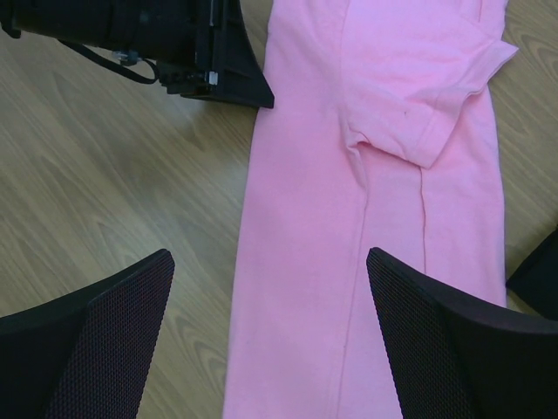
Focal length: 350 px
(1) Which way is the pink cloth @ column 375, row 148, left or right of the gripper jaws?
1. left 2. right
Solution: 2
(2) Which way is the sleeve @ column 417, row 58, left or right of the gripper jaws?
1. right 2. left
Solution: 1
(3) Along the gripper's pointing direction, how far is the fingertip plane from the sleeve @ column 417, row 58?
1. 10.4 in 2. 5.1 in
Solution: 1
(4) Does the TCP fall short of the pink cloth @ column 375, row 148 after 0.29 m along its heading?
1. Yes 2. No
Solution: 2
